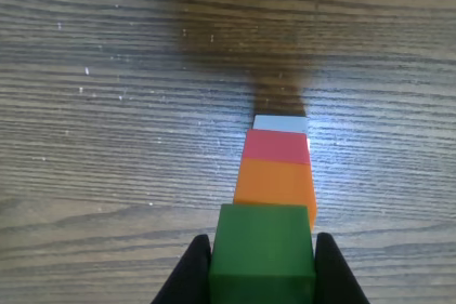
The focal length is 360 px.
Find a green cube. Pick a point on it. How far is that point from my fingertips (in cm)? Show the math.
Where the fingertips would meet: at (257, 256), depth ≈ 9.9 cm
Green cube: at (261, 268), depth ≈ 8.5 cm
Forward = object depth - fingertip depth = 8.5 - 9.9 = -1.4 cm
Right of the fingertips ≈ 0.1 cm
Down from the fingertips ≈ -0.2 cm
Total distance = √(forward² + right² + down²) = √((-1.4)² + 0.1² + (-0.2)²) = 1.4 cm
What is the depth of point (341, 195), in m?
0.195
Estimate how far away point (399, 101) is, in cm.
17.0
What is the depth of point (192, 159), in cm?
19.2
